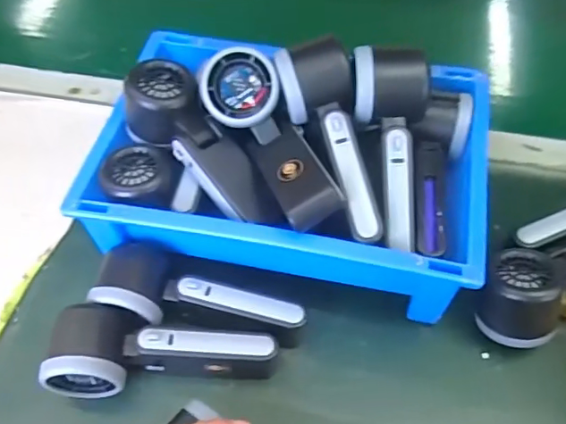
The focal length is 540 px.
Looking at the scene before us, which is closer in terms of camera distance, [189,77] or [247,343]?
[247,343]

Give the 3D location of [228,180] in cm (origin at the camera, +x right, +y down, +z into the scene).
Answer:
(-4.2, -2.4, 41.7)

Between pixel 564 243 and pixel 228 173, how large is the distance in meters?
0.271

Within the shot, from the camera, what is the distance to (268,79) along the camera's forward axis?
40.8 cm

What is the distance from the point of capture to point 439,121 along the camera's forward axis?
0.448 metres

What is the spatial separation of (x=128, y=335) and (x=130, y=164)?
0.132m

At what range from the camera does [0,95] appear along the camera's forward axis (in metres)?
0.591

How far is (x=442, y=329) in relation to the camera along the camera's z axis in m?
0.426

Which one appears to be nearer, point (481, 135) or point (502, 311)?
point (502, 311)

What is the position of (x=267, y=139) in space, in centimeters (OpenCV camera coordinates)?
(-1.2, -5.7, 42.6)

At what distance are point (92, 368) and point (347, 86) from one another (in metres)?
0.278

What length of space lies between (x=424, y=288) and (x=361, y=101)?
0.473 feet

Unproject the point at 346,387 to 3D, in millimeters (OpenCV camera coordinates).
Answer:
(49, 135, 407)

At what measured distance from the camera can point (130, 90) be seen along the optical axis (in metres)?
0.421

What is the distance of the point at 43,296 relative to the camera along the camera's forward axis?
453 mm

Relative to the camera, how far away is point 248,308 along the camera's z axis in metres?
0.401

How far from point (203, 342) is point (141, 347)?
0.043 meters

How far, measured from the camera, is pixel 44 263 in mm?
471

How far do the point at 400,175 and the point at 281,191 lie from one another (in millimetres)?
89

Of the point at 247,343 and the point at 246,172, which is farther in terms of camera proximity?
the point at 246,172

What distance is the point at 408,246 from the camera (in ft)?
1.273
